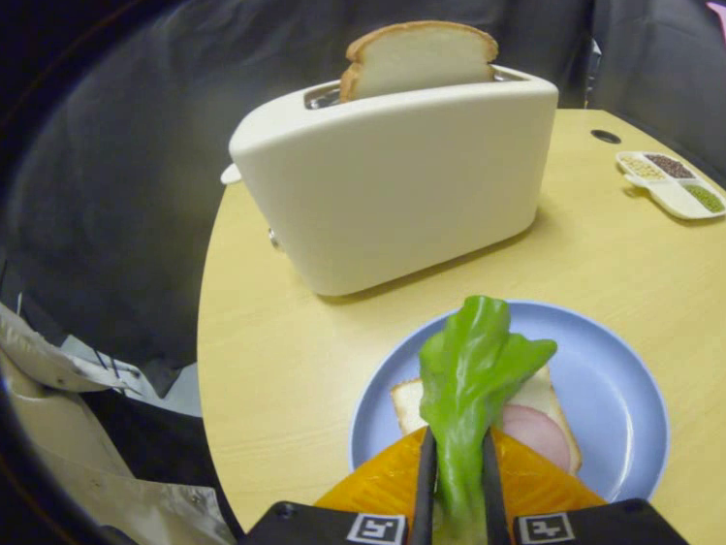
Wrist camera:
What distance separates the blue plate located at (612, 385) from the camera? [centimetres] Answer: Approximately 14.8cm.
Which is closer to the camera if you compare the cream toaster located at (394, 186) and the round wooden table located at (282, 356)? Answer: The cream toaster.
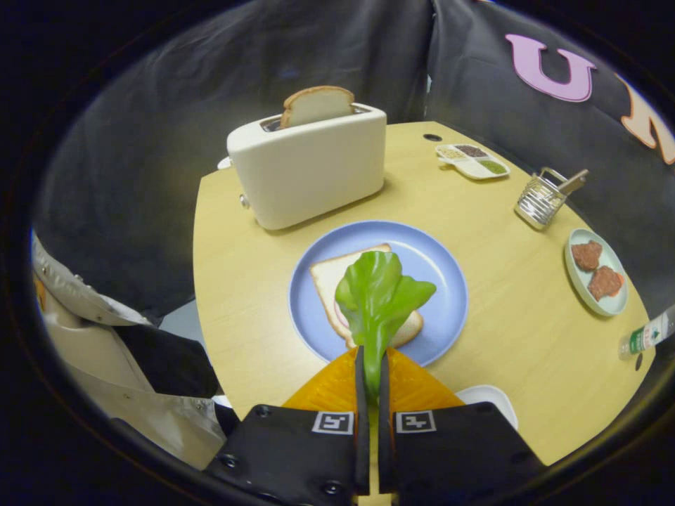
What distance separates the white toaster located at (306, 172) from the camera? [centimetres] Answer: Approximately 28.2cm.
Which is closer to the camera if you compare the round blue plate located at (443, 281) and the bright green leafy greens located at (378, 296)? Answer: The bright green leafy greens.
